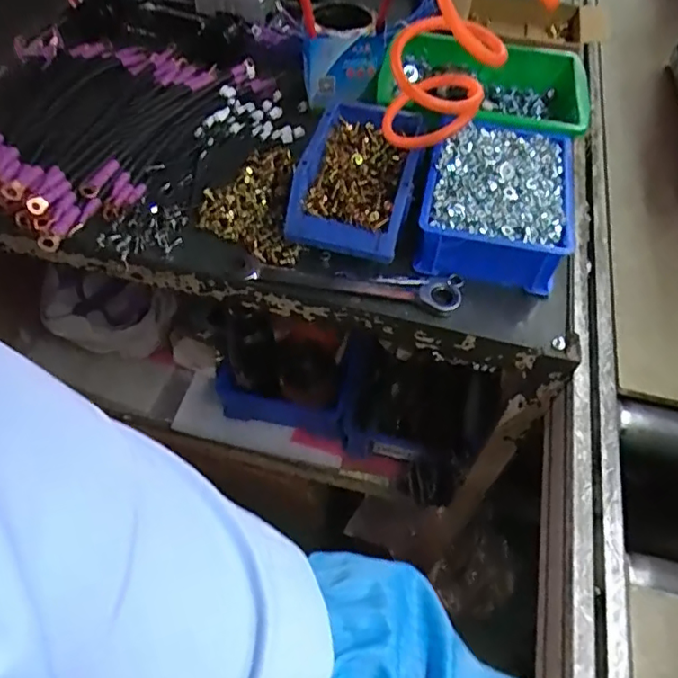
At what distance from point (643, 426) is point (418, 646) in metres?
0.38

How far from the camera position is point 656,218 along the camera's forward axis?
2.292 ft

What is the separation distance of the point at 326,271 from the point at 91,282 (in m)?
0.48

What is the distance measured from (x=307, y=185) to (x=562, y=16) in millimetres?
583

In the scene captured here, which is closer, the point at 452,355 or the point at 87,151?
the point at 452,355

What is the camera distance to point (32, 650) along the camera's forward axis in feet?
0.49

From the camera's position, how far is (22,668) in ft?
0.48

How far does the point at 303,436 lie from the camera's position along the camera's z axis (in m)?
0.91

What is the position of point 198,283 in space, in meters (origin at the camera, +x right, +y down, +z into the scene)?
(-0.141, -0.055, 0.579)

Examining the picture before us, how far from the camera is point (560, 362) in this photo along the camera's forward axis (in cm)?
53.7

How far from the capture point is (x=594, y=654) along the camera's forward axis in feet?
1.32

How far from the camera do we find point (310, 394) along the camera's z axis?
89.3 cm

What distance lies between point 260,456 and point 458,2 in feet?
2.52

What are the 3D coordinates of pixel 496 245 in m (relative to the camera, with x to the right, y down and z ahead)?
(0.151, -0.090, 0.551)

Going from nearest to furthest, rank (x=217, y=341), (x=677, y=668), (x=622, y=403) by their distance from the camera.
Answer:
(x=677, y=668) < (x=622, y=403) < (x=217, y=341)

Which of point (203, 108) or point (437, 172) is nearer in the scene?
point (437, 172)

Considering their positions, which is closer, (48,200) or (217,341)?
(48,200)

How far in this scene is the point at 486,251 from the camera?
562 mm

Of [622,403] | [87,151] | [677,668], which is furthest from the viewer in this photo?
[87,151]

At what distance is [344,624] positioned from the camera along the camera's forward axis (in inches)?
8.89

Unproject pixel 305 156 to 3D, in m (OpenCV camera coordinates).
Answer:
(-0.034, -0.184, 0.582)

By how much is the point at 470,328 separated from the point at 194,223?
30.9 centimetres

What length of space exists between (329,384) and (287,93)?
1.381 feet
